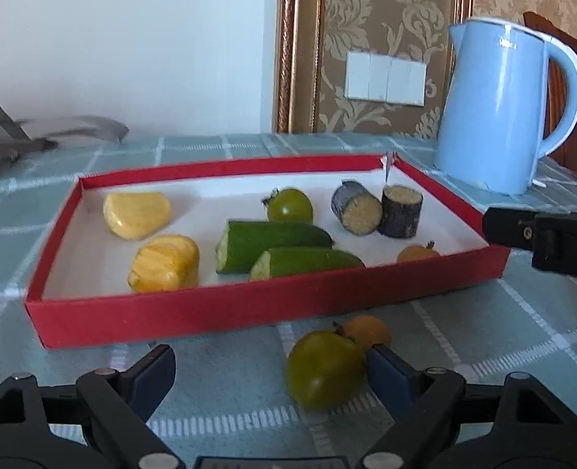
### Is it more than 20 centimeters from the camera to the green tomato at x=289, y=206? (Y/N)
Y

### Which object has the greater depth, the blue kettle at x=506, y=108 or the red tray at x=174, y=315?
The blue kettle, it's more distant.

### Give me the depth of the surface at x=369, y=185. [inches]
It's about 15.4 inches away.

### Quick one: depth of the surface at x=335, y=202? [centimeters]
Approximately 30.8 centimeters.

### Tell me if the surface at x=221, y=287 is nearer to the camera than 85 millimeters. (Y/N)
N

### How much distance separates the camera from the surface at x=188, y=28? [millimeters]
The depth is 625 millimeters.

